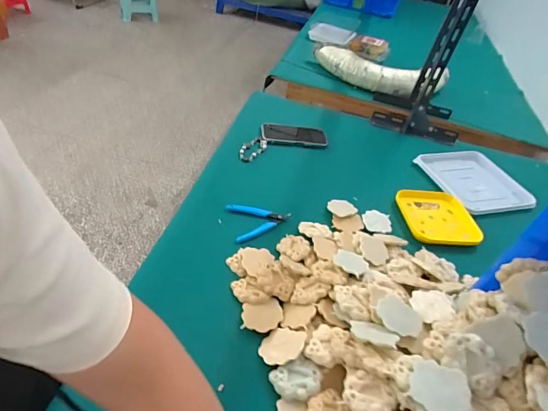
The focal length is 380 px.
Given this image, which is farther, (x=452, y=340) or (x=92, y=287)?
(x=452, y=340)

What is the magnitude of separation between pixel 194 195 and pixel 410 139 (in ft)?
2.102

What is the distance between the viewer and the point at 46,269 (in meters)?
0.196

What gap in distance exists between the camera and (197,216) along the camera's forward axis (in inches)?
28.69

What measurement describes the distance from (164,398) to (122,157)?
5.852ft

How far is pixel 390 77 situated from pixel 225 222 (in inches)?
33.13

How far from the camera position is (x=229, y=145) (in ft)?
2.986

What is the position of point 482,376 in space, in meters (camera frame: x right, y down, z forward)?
(0.231, 0.190, 0.453)

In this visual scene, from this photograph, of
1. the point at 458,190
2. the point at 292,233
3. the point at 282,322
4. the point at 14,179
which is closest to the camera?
the point at 14,179

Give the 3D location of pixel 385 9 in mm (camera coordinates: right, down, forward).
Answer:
(598, -1070, 2042)

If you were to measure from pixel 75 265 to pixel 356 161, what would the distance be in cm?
79.1

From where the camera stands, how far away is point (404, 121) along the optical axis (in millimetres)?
1104

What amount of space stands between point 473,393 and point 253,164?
581mm

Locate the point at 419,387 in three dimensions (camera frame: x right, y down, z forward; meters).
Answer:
(0.156, 0.197, 0.437)

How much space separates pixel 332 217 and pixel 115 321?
1.843ft

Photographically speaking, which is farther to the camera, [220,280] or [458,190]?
[458,190]

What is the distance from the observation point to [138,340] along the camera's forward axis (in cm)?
27.9

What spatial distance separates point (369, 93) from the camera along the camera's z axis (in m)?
1.262

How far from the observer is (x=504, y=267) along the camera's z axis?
1.824ft

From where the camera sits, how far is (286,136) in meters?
0.967

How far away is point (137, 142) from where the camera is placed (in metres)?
2.089

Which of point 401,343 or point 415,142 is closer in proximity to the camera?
point 401,343

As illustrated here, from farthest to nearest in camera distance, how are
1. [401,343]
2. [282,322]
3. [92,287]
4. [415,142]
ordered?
1. [415,142]
2. [282,322]
3. [401,343]
4. [92,287]
